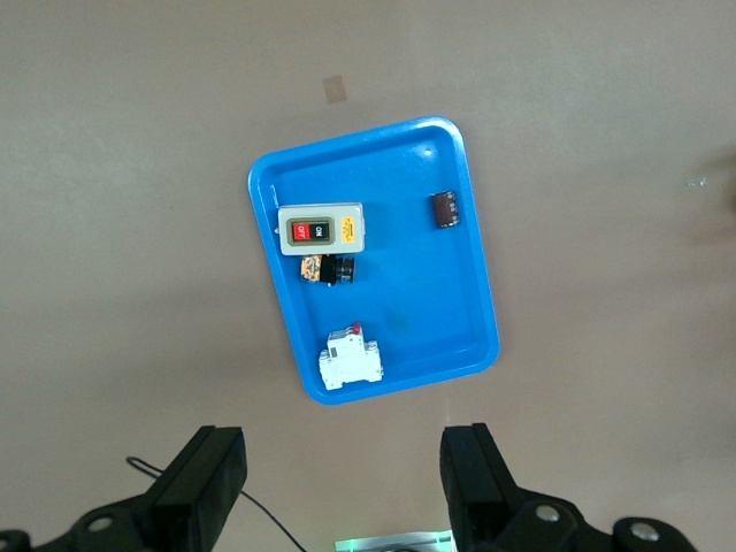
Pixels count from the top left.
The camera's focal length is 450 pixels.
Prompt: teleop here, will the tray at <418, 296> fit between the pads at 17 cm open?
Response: No

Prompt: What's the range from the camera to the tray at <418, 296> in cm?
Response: About 60.3 cm

